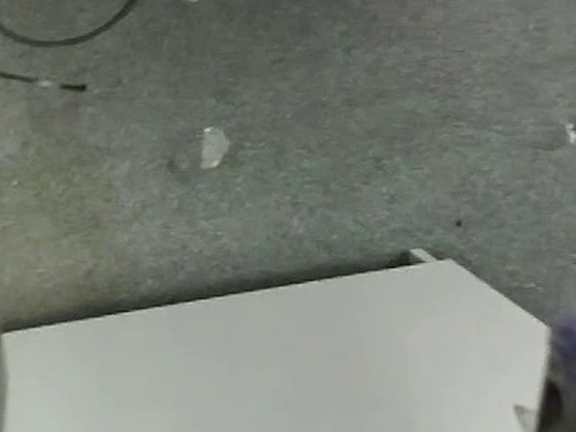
depth of the point at 233,23
In feet, please. Just the number.
4.5
How far is the point at 328,199 from me, looking through this camera? In feet, please. Just the number.
4.7
Would you say the point at 127,14 lies more than 8 ft from where the camera is? Answer yes or no.
no
I want to know how far the point at 27,256 is from the camera. In feet, please. Just the number.
4.4
Find the depth of the point at 366,65. In feet, please. Just the number.
4.6
Distance from the point at 233,23 to the point at 366,65? In feet, please. Just the number.
0.6
how far is it the point at 27,256 to the point at 247,82
In feet, please. Just the number.
1.2
